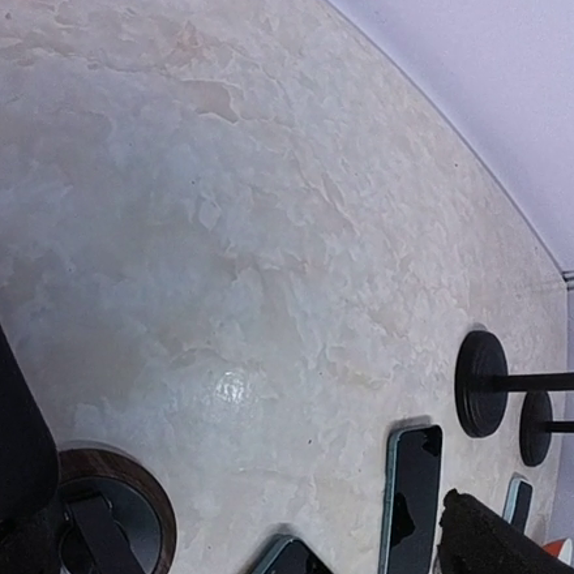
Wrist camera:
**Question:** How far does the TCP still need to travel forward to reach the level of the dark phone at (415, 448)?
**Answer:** Approximately 19.2 cm

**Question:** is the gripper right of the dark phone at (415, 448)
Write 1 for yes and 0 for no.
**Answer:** 0

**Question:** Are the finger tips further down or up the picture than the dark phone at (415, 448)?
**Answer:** Down

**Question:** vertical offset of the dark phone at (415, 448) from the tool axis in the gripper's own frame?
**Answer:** Down by 16.8 cm

